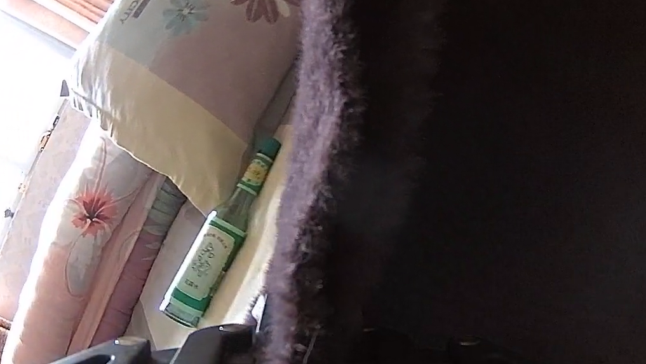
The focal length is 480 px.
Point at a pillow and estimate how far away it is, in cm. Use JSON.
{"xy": [185, 62], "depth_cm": 55.3}
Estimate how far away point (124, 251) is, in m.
0.769
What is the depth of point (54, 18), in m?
2.134
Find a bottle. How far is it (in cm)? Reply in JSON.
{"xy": [213, 251], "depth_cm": 52.0}
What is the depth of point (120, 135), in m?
0.612
